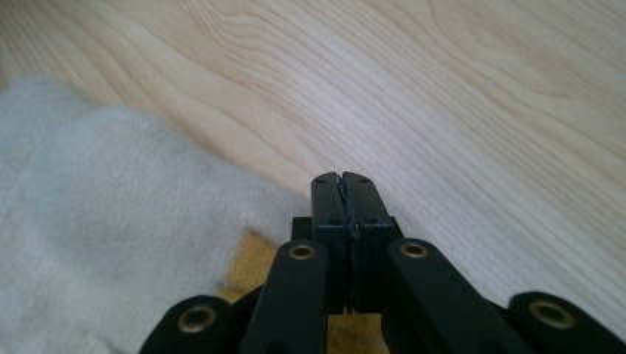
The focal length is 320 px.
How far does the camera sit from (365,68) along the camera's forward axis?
0.143m

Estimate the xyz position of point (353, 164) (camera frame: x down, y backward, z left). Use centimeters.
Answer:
(-0.5, -12.5, -1.6)

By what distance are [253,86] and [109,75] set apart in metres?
0.074

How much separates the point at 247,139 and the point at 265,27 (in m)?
0.064

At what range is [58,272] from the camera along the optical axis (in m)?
0.092

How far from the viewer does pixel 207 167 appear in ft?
0.395

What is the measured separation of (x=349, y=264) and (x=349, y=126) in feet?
0.225

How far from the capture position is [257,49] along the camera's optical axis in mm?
153

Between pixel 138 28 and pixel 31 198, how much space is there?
0.100m

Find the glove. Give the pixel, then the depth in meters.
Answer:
[111,221], 0.094 meters

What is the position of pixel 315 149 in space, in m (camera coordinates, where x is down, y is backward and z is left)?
(-0.011, -0.129, -0.001)

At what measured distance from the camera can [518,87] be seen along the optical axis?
132mm

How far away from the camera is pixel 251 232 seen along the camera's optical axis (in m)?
0.095

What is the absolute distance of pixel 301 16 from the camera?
6.27 inches

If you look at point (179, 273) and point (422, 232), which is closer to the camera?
point (179, 273)

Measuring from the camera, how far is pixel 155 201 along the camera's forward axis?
0.380 feet

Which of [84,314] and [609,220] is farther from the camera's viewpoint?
[609,220]
